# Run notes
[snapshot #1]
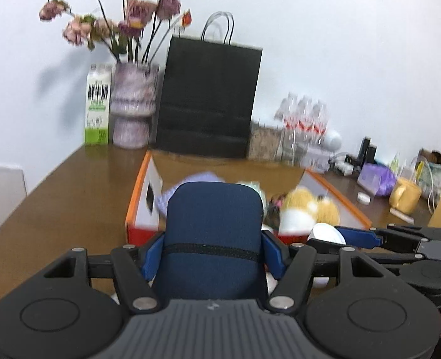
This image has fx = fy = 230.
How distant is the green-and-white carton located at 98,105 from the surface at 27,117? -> about 0.369 metres
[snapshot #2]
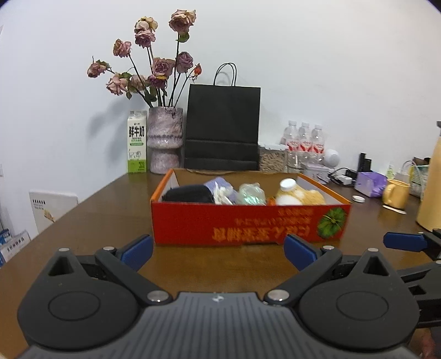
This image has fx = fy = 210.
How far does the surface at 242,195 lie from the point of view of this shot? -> about 0.406 metres
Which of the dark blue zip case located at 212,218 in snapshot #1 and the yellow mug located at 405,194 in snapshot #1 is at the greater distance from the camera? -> the yellow mug
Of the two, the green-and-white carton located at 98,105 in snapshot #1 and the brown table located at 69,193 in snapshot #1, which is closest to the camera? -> the brown table
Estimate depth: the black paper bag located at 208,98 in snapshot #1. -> about 0.616 metres
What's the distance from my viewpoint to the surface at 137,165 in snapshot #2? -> about 0.739 metres
